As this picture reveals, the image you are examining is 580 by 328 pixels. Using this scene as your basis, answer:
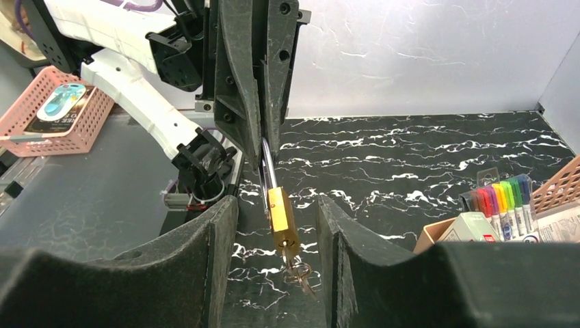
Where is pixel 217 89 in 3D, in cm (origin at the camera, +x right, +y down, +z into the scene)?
(-5.6, -6.0, 22.7)

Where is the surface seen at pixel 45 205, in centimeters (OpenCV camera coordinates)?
(-53.2, 8.3, 63.6)

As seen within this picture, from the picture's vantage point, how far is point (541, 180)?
0.575m

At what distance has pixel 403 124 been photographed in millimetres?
722

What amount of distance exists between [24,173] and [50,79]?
0.313 m

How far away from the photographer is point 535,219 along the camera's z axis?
432 mm

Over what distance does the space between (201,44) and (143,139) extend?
21.30 inches

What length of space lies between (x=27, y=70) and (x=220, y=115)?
2.704 meters

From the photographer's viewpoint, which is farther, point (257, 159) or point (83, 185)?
point (83, 185)

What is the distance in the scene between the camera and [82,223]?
594mm

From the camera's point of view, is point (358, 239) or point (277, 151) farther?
point (277, 151)

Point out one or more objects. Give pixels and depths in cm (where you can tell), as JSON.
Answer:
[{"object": "ring", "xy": [301, 277]}, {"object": "brass padlock", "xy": [282, 217], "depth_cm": 14.2}, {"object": "key", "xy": [293, 261]}]

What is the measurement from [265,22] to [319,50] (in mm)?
524

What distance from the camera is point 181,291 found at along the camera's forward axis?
7.0 centimetres

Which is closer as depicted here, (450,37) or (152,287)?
(152,287)

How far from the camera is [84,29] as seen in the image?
387 millimetres

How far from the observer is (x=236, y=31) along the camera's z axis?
0.199m

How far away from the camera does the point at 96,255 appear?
54.0 cm
